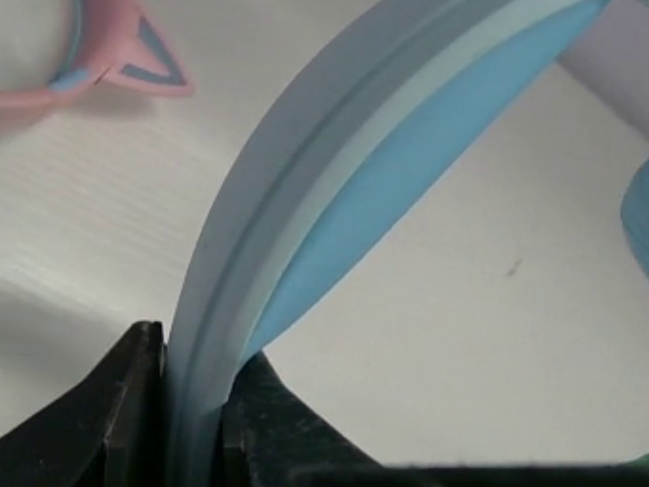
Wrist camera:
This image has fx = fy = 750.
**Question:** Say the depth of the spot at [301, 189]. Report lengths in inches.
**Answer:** 4.2

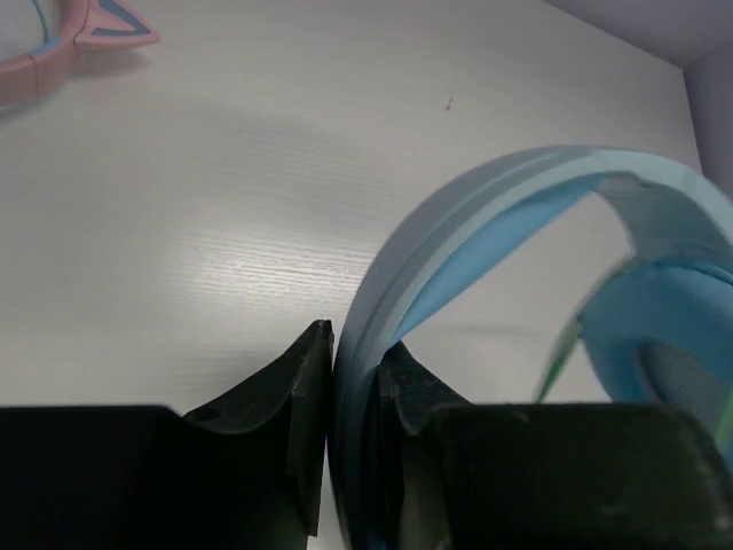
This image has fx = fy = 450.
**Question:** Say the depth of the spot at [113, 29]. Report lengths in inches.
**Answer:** 11.0

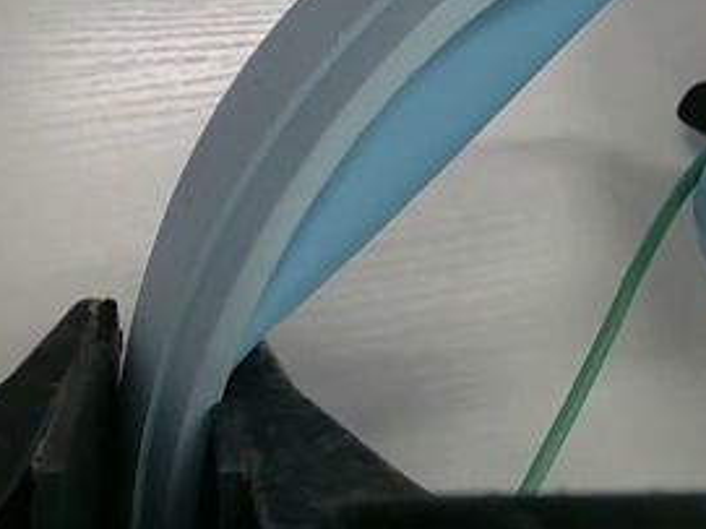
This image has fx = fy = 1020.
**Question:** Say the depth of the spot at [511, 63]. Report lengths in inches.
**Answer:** 5.0

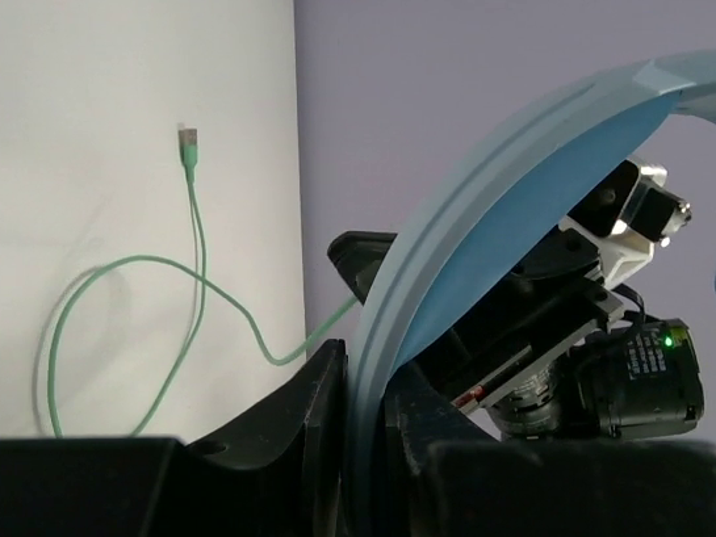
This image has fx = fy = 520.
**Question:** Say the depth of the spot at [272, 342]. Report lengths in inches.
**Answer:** 25.9

